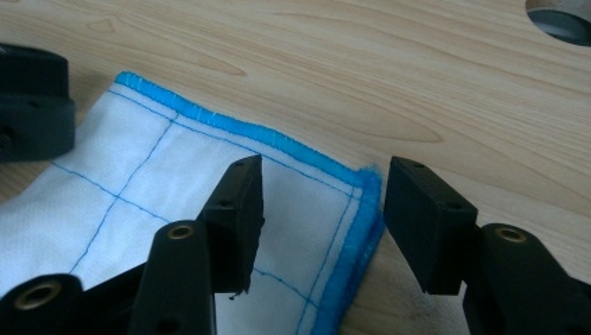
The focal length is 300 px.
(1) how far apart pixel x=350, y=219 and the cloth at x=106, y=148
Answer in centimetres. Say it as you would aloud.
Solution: ten centimetres
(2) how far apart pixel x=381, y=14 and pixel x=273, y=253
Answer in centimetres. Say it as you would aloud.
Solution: fourteen centimetres
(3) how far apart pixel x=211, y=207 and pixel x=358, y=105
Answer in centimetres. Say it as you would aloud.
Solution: ten centimetres
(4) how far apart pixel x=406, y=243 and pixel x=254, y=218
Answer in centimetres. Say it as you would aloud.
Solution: four centimetres
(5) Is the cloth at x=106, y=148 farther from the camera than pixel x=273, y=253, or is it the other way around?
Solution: the cloth at x=106, y=148
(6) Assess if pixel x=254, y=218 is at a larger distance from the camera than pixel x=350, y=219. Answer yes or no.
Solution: no
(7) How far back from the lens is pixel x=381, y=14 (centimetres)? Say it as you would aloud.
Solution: seventeen centimetres
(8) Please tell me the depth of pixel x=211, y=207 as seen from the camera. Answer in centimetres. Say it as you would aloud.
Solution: seven centimetres
